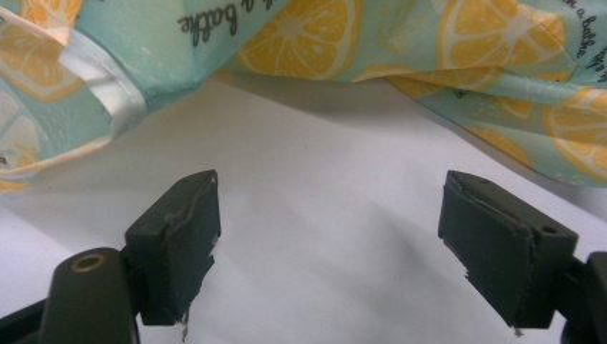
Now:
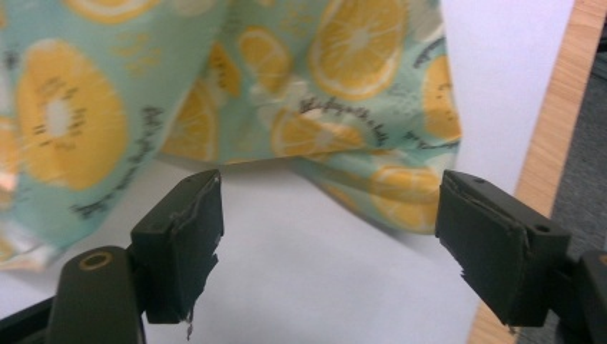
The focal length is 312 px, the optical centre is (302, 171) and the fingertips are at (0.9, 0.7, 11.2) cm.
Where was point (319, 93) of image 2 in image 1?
out of view
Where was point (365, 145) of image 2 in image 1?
[563, 51]
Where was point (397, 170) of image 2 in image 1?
[605, 91]
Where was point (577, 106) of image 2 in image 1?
out of view
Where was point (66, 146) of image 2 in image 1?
out of view
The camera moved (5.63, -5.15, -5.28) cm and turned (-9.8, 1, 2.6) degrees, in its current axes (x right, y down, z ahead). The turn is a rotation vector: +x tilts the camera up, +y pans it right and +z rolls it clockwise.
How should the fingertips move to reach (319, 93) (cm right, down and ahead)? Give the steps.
Match in image 1: out of view, so can't triangulate
Depth ≈ 14.4 cm
Right of the camera = (x − centre x) × depth / focal length = (319 − 302) × 14.4 / 312 = 0.8 cm
Down from the camera = (y − centre y) × depth / focal length = (93 − 171) × 14.4 / 312 = -3.6 cm
Offset = (right, down, depth) − fingertips = (0.8, -3.6, 14.4) − (0.9, 0.7, 11.2) = (-0.1, -4.3, 3.2) cm
Between the fingers? no
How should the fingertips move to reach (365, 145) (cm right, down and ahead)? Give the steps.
Match in image 1: (563, 51)
Lens distortion: small
Without the rotation = (563, 51) rotated by (9.8, -1, -2.6) degrees = (569, -26)
Disparity in x = 569 − 365 = 204 px
Pixels from centre = 569 − 302 = 267 px
Depth = (focal length × move right − pixels from centre × move ahead) / disparity = (312 × 5.63 − 267 × (-5.28)) / 204 = (1756.56 − (-1409.76)) / 204 = 3166.32 / 204 = 15.5 cm
Right of the camera = (x − centre x) × depth / focal length = (365 − 302) × 15.5 / 312 = 3.1 cm
Down from the camera = (y − centre y) × depth / focal length = (145 − 171) × 15.5 / 312 = -1.3 cm
Offset = (right, down, depth) − fingertips = (3.1, -1.3, 15.5) − (0.9, 0.7, 11.2) = (2.2, -2.0, 4.3) cm
Between the fingers? no
